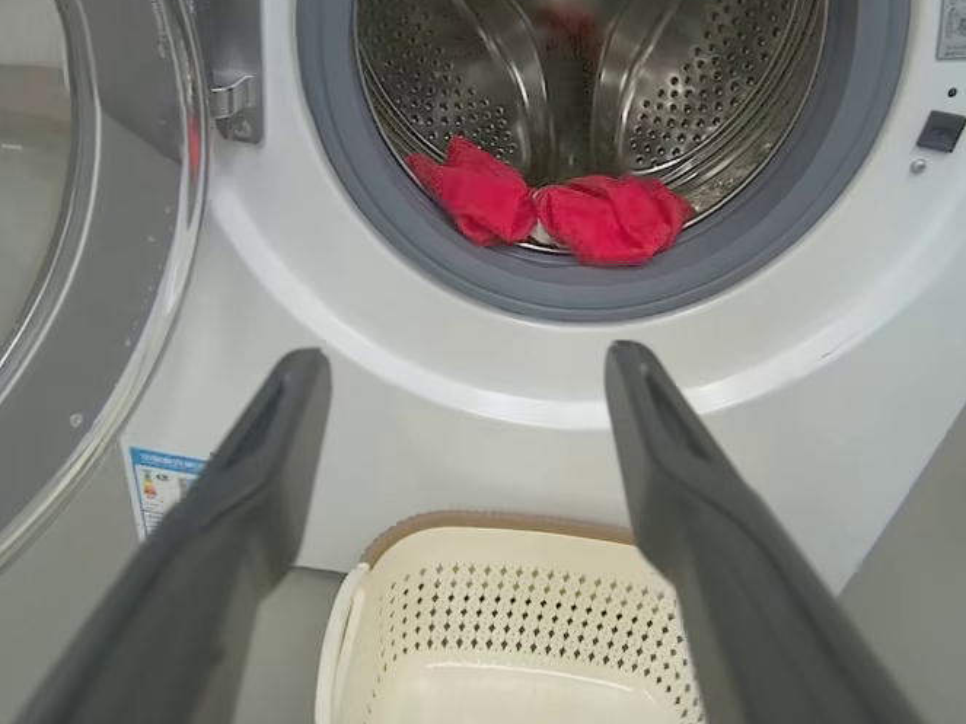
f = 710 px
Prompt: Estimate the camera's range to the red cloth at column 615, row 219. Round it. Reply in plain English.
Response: About 50 centimetres from the camera.

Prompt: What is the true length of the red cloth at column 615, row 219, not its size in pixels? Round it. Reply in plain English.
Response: Roughly 11 centimetres at its longest.

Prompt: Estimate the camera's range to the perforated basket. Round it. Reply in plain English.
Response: That's 57 centimetres.

